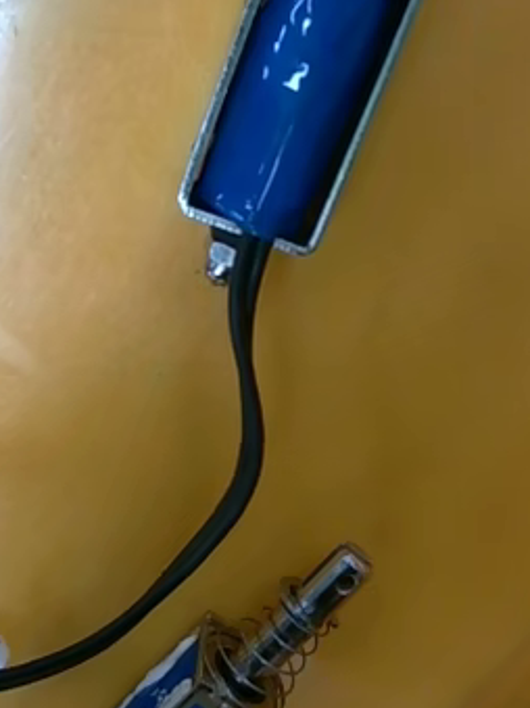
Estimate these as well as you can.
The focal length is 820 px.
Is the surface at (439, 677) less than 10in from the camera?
yes
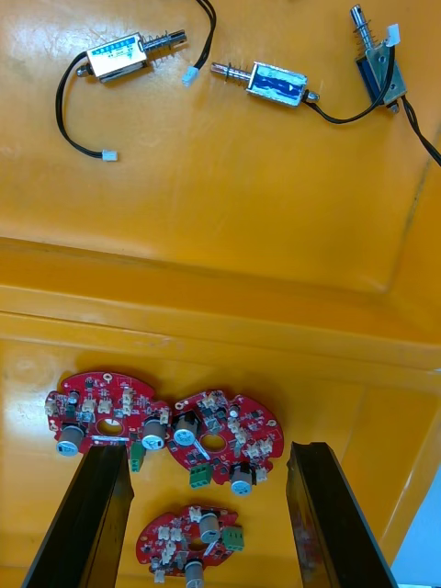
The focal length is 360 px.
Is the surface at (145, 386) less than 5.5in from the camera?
no
